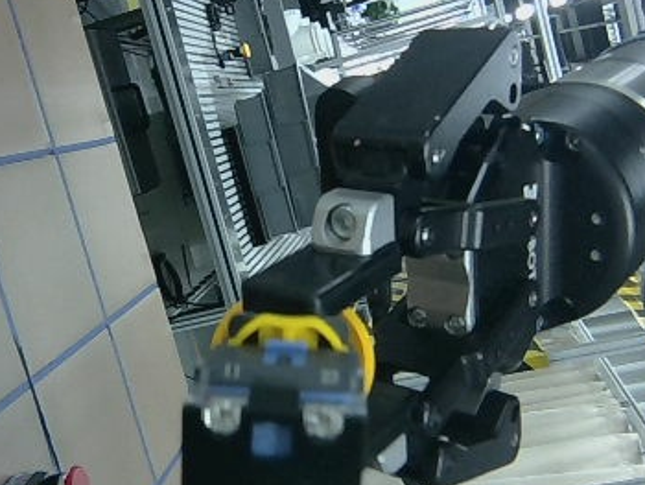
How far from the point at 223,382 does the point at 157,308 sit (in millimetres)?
1156

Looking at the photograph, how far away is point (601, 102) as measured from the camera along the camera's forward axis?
1.071ft

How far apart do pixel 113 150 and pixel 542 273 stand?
107.6cm

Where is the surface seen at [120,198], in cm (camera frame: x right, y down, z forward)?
(-30.7, -6.8, 127.8)

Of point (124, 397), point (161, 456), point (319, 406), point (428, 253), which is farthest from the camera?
point (161, 456)

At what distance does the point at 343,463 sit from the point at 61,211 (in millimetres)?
942

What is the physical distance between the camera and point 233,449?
0.627 feet

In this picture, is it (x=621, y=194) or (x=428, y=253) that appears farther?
(x=621, y=194)

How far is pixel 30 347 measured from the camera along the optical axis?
0.912m

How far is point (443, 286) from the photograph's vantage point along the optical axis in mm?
287

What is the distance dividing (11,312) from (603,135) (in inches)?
28.73

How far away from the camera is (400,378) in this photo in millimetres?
298

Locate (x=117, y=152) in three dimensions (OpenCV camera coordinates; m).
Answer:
(-0.318, -0.140, 1.302)

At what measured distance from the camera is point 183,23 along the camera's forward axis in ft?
6.444

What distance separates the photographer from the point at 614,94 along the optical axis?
1.090 ft

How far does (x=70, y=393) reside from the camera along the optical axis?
0.981 metres

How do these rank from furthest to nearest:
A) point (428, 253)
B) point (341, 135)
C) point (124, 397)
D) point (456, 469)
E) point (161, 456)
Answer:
point (161, 456) → point (124, 397) → point (456, 469) → point (428, 253) → point (341, 135)

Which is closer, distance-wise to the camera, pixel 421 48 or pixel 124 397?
pixel 421 48

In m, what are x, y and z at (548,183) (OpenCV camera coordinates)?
(0.076, -0.020, 0.301)

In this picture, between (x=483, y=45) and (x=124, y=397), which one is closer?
(x=483, y=45)

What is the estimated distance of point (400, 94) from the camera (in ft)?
0.851

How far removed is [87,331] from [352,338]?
2.922 feet

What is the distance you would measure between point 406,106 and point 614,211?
3.65 inches
